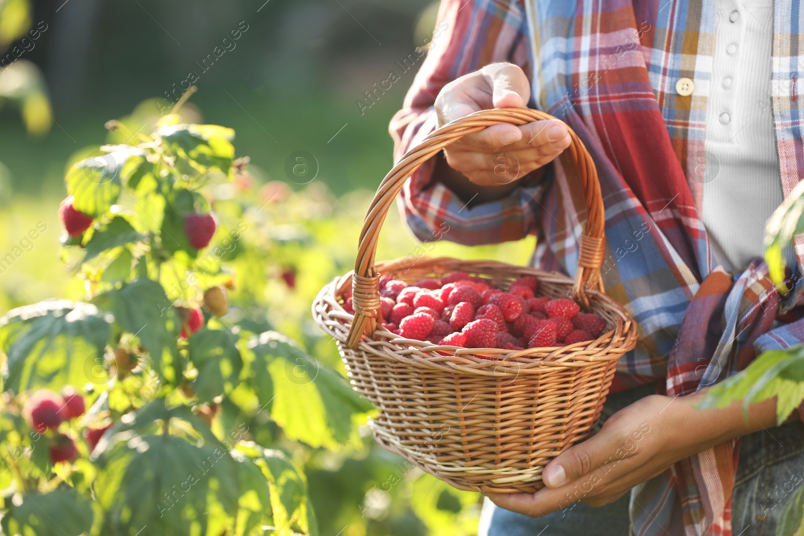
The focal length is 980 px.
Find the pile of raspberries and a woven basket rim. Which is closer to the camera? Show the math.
Pile of raspberries: pixel (481, 313), depth ≈ 74.1 cm
Woven basket rim: pixel (467, 356), depth ≈ 66.7 cm
Depths: 66.7 < 74.1
Closer to the camera: woven basket rim
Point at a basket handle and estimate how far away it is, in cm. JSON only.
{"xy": [428, 151], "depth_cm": 66.7}
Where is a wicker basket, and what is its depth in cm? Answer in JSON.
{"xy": [464, 385], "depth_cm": 66.7}
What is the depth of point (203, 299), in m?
0.82
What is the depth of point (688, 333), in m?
0.73
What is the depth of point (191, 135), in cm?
76.3
